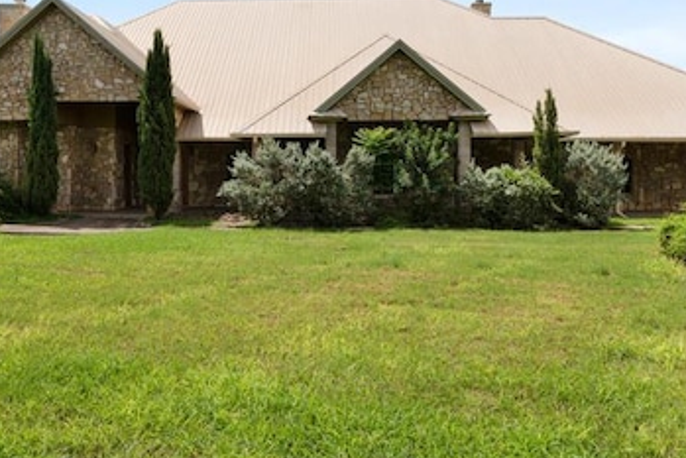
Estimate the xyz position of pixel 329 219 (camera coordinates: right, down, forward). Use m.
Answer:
(-0.38, -0.28, 17.35)

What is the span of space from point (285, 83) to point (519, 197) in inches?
389

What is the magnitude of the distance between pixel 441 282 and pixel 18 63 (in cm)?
1648

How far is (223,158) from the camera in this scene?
22.6m

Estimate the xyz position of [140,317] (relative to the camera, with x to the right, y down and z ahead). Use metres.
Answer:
(-2.05, 0.88, 6.83)

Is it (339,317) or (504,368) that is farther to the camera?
(339,317)

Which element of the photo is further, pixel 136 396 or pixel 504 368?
pixel 504 368

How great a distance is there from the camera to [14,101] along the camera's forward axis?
1991cm

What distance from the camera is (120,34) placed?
24.1 metres

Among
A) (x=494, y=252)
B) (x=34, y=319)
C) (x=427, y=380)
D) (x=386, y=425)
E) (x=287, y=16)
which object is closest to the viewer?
(x=386, y=425)

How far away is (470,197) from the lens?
17.9 metres

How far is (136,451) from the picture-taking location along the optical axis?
381cm

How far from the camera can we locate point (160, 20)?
88.4ft

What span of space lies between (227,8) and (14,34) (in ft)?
33.7

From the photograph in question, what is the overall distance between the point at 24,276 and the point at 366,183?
998cm

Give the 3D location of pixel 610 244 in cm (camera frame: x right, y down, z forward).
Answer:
(526, 27, 1398)

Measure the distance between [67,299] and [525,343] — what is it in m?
4.97

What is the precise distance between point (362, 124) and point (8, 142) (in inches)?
437

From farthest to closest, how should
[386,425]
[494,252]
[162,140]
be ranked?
[162,140], [494,252], [386,425]

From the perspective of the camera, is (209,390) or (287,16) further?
(287,16)

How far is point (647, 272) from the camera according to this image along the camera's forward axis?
1026cm

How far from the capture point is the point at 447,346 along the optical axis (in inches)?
235

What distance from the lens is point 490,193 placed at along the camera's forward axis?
58.2 feet
